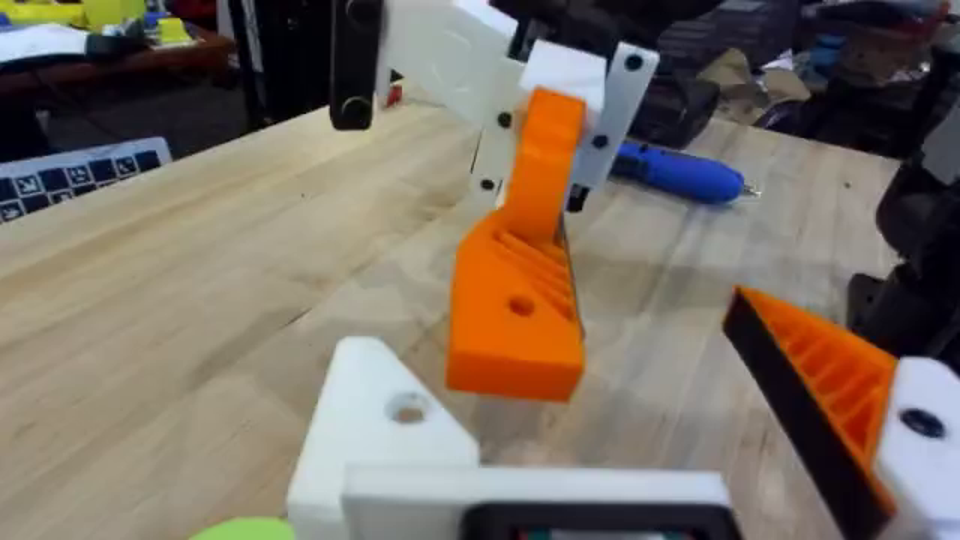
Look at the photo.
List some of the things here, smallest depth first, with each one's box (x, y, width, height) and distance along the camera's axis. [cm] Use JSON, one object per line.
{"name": "blue screwdriver", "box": [612, 142, 147, 62], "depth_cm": 61.9}
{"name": "white paper", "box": [0, 24, 88, 40], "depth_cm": 121.2}
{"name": "checkered calibration board", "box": [0, 138, 172, 86], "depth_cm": 129.6}
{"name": "yellow plastic object", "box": [158, 18, 34, 27], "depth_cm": 141.9}

